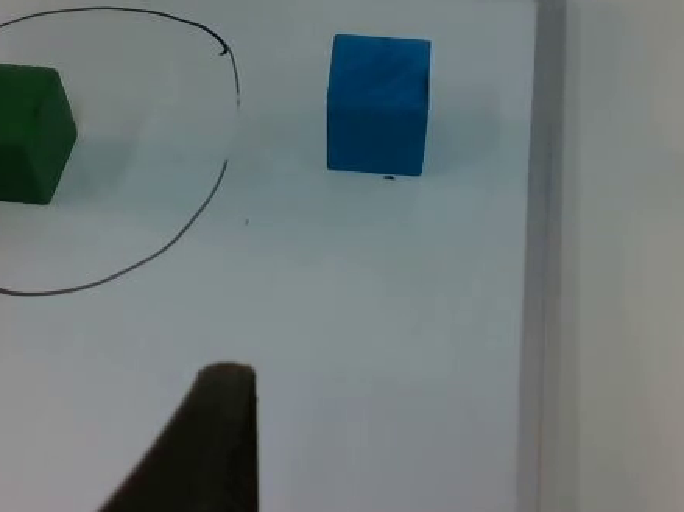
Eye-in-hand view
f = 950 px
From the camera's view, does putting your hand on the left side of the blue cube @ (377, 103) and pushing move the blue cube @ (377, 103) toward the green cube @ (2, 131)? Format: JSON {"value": "no"}
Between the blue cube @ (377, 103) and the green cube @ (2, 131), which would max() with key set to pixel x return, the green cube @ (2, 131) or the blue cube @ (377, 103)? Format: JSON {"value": "the blue cube"}
